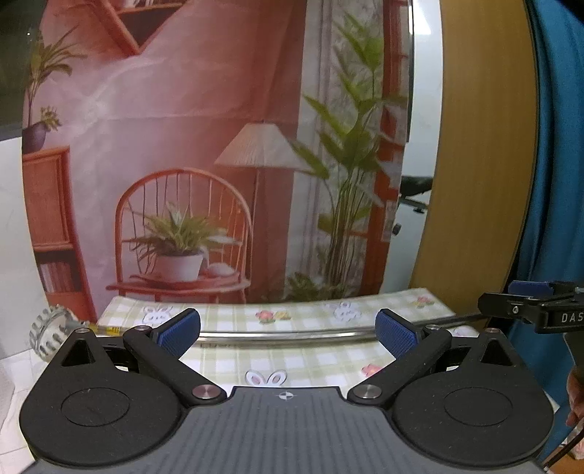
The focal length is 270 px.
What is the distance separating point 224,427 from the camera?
0.155ft

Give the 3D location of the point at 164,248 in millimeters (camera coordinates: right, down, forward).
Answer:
(-345, 5, 718)

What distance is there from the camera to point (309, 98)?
67.4 cm

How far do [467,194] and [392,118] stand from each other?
13.27 inches

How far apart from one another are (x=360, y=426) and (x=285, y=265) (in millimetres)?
802

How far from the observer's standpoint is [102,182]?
59.5cm

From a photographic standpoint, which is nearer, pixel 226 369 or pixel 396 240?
pixel 226 369

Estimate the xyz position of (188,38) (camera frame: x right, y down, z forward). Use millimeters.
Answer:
(-256, -541, 521)

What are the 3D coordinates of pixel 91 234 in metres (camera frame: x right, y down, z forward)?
(-0.554, -0.032, 0.633)

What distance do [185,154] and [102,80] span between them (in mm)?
335

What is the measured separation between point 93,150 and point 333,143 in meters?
0.674

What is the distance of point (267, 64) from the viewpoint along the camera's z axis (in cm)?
60.9

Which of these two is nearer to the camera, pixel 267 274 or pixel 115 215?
pixel 115 215

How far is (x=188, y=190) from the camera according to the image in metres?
0.680

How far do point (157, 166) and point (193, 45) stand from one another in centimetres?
34.4

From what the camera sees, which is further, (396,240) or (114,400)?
(396,240)

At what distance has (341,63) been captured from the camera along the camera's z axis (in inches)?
25.78

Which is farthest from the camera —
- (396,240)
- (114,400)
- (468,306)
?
(396,240)

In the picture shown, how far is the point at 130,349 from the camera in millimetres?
78

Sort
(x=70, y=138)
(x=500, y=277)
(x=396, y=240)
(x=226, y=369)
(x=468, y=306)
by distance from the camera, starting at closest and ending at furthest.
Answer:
(x=226, y=369), (x=70, y=138), (x=500, y=277), (x=468, y=306), (x=396, y=240)

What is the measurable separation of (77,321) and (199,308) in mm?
306

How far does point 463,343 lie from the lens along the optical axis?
0.262 feet

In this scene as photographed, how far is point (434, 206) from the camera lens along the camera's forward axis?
71.6cm
